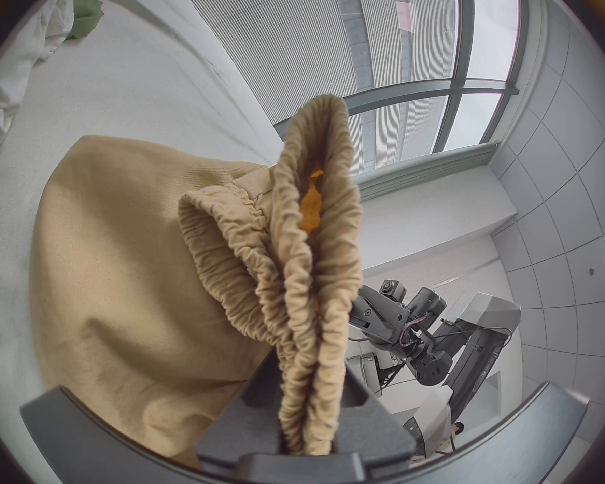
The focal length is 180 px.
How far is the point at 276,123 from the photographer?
3.845 feet

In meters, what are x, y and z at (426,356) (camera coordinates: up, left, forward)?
(-0.181, -0.200, 0.216)

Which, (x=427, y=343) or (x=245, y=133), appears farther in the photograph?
(x=245, y=133)

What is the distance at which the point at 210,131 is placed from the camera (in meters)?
0.301

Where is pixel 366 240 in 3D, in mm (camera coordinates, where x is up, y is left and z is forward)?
(20, -707, 1912)

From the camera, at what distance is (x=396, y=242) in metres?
1.820

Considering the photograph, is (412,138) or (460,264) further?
(460,264)

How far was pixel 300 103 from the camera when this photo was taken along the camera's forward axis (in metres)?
1.062

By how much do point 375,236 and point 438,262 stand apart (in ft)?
4.002

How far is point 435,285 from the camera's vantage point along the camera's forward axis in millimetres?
2106

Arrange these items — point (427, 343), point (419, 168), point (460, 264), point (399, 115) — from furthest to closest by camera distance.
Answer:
point (460, 264) > point (419, 168) > point (399, 115) > point (427, 343)

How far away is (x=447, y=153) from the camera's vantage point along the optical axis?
4.806 feet

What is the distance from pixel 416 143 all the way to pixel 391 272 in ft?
5.243

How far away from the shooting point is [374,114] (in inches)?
45.17

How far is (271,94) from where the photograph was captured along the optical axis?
958 millimetres

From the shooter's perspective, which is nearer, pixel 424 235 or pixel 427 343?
pixel 427 343

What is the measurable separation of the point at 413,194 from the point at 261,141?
1925 mm

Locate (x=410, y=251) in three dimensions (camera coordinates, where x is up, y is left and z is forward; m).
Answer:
(-0.092, -1.173, 1.755)

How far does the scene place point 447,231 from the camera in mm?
1652

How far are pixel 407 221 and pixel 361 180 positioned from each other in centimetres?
72.6

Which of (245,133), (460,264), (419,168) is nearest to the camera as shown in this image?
(245,133)

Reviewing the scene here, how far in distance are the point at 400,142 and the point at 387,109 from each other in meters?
0.437

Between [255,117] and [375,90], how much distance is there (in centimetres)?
102.0
